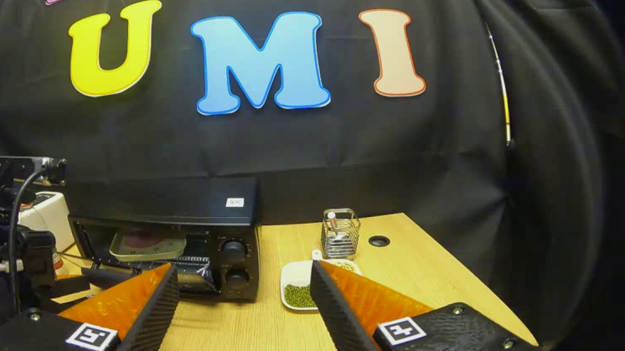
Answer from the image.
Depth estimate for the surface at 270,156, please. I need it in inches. It's about 26 inches away.
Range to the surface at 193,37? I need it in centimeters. Estimated at 53 centimeters.
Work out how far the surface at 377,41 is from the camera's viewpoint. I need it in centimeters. Roughly 63 centimeters from the viewpoint.
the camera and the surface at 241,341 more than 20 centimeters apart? Yes.
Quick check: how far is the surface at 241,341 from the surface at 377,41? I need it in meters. Roughly 0.81 meters in a straight line.
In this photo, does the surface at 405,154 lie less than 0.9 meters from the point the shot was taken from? Yes.
